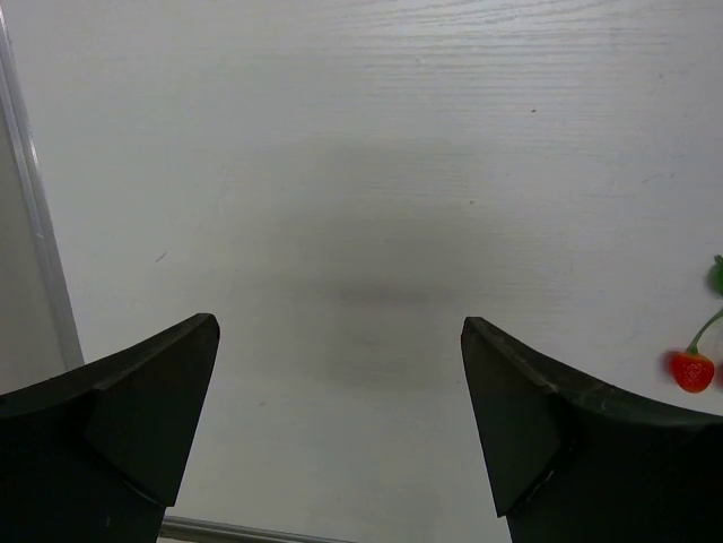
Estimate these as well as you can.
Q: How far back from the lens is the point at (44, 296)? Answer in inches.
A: roughly 14.1 in
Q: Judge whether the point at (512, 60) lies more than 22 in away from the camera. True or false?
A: false
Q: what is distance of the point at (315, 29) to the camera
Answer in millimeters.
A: roughly 255 mm
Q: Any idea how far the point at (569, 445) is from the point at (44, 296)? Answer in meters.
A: roughly 0.404 m
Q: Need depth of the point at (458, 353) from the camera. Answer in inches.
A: roughly 12.1 in
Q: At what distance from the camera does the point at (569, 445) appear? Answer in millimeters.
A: roughly 75 mm
